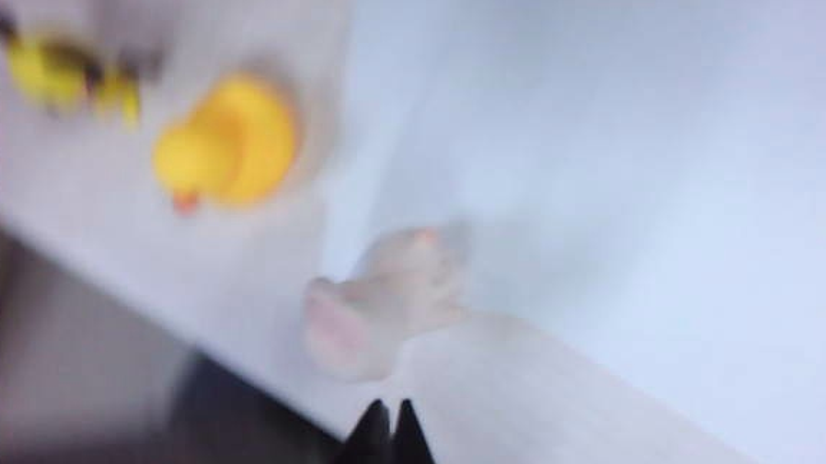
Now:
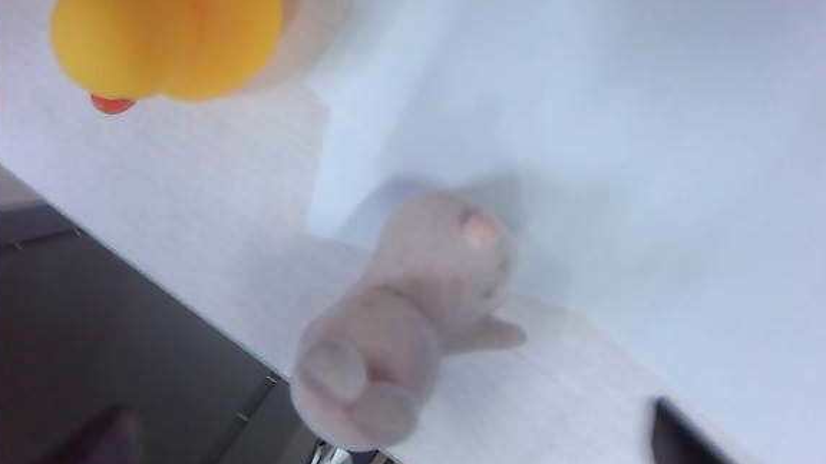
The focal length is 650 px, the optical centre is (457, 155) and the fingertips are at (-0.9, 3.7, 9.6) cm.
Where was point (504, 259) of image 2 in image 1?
[445, 258]
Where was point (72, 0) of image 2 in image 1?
[165, 141]
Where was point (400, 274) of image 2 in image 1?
[372, 269]
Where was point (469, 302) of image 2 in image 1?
[423, 287]
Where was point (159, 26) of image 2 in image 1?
[216, 153]
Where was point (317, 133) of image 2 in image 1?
[322, 221]
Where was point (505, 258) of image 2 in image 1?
[448, 259]
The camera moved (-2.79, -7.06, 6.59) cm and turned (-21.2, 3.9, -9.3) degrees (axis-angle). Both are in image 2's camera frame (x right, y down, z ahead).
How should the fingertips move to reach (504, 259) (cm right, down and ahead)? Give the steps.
In image 1: (445, 258)
Lens distortion: small
Without the rotation = (445, 258) rotated by (21.2, -3.9, 9.3) degrees = (403, 8)
Parallax in y = 8 - 259 = -251 px
Pixels from centre = 8 - 155 = -147 px
Depth = (focal length · move down - pixels from centre · move ahead) / parallax = (650 · (-7.06) - (-147) · 6.59) / (-251) = (-4589 - (-968.73)) / (-251) = -3620.27 / (-251) = 14.4 cm
Right of the camera = (x - centre x) · depth / focal length = (504 - 457) · 14.4 / 650 = 1.0 cm
Down from the camera = (y - centre y) · depth / focal length = (259 - 155) · 14.4 / 650 = 2.3 cm
From the fingertips = (right, down, depth) - fingertips = (1.0, 2.3, 14.4) - (-0.9, 3.7, 9.6) = (1.9, -1.4, 4.8) cm
Between the fingers? no
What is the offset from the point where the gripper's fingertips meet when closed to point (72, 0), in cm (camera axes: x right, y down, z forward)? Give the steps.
In image 1: (165, 141)
Lens distortion: small
Without the rotation = (165, 141) rotated by (21.2, -3.9, 9.3) degrees = (106, -178)
Parallax in y = -178 - 0 = -178 px
Pixels from centre = -178 - 155 = -333 px
Depth = (focal length · move down - pixels from centre · move ahead) / parallax = (650 · (-7.06) - (-333) · 6.59) / (-178) = (-4589 - (-2194.47)) / (-178) = -2394.53 / (-178) = 13.5 cm
Right of the camera = (x - centre x) · depth / focal length = (72 - 457) · 13.5 / 650 = -8.0 cm
Down from the camera = (y - centre y) · depth / focal length = (0 - 155) · 13.5 / 650 = -3.2 cm
From the fingertips = (right, down, depth) - fingertips = (-8.0, -3.2, 13.5) - (-0.9, 3.7, 9.6) = (-7.1, -6.9, 3.9) cm
Between the fingers? no
